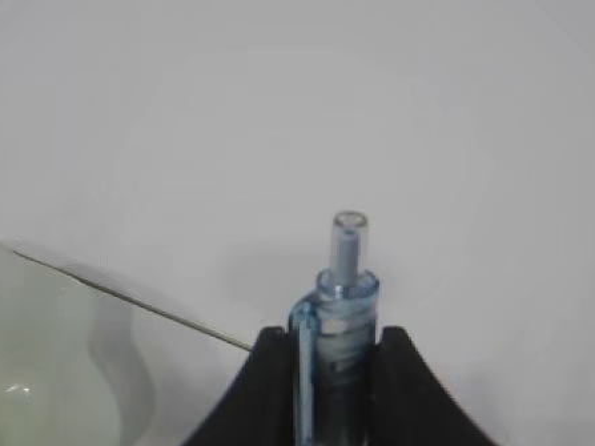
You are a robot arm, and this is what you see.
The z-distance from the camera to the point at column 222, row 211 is 42.3 cm.
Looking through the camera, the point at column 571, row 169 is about 42.4 cm away.
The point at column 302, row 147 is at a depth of 45.7 cm.
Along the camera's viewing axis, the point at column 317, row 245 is 39.9 cm out.
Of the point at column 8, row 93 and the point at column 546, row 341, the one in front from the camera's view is the point at column 546, row 341.
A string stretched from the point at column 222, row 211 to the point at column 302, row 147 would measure 7.7 cm.
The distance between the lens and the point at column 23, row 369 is 34.1 cm.
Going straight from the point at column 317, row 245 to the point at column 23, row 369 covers 17.1 cm.
